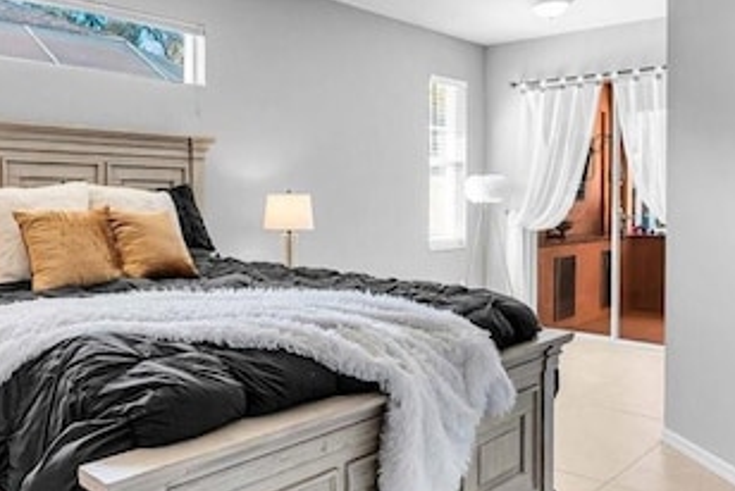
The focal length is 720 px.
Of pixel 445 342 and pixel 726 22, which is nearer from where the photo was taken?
pixel 445 342

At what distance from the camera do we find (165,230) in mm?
2952

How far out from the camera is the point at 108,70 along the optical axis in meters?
3.60

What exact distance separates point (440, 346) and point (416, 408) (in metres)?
0.30

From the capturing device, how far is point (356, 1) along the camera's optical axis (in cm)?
514

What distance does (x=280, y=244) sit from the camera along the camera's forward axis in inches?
185

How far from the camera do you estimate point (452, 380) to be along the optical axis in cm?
202

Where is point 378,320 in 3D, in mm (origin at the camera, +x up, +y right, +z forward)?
(-207, 16, 2059)

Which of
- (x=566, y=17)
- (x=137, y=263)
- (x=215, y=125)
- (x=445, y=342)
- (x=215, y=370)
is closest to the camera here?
(x=215, y=370)

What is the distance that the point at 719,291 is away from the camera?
11.7 ft

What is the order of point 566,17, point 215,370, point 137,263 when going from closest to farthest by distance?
point 215,370 < point 137,263 < point 566,17

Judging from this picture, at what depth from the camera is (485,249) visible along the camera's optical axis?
687cm

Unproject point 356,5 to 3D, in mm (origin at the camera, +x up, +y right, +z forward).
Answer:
(1752, -104, 5278)

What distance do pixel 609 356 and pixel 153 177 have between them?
375 cm

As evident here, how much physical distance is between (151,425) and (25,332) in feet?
1.86

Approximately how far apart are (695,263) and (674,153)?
0.53m

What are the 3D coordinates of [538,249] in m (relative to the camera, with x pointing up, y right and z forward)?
(-0.02, 1.42, 6.71)

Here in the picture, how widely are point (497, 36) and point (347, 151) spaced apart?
2.06 m

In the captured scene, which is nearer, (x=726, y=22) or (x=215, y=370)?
(x=215, y=370)

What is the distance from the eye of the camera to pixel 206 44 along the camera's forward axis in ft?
13.7

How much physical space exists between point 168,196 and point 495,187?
3.56 m

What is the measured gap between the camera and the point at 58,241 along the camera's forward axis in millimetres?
2546

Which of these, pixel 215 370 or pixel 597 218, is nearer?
pixel 215 370
